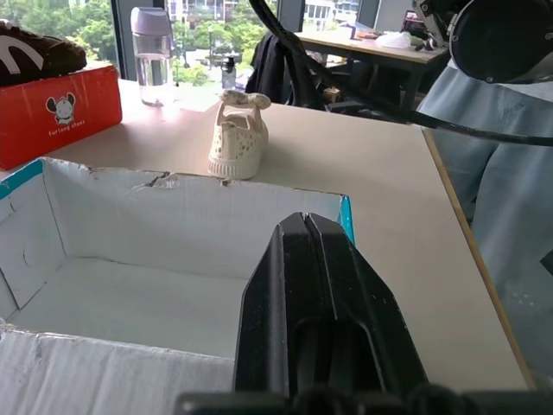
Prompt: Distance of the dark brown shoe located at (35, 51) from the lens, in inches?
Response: 15.5

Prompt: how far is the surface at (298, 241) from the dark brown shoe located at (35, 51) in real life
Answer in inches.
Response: 18.4

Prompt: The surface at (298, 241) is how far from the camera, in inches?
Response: 2.9

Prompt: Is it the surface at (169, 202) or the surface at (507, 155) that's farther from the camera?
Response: surface at (507, 155)

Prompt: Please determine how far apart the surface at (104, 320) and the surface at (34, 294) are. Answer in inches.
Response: 2.2

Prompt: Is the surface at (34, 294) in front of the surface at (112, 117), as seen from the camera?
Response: yes

